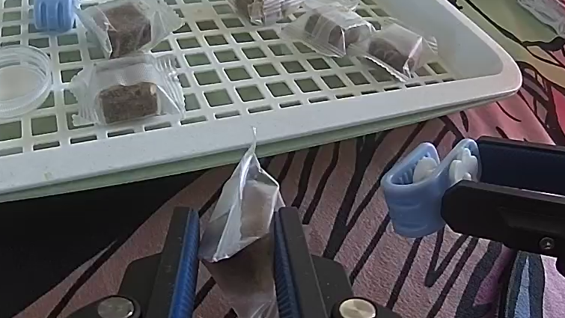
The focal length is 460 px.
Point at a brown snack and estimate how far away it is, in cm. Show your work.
Position in the image: (126, 102)
Endpoints: (99, 106), (158, 97)
Size in the image = √((158 − 99)² + (106 − 97)²) = 60 px
Actual size ≈ 2.4 cm
Distance from the camera = focal length × actual size ÷ size in the image = 460 × 2.4 ÷ 60 = 18.4 cm
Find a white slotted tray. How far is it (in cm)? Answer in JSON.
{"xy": [234, 95], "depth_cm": 21.4}
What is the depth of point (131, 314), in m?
0.077
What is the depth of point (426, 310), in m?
0.152
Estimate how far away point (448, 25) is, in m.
0.269
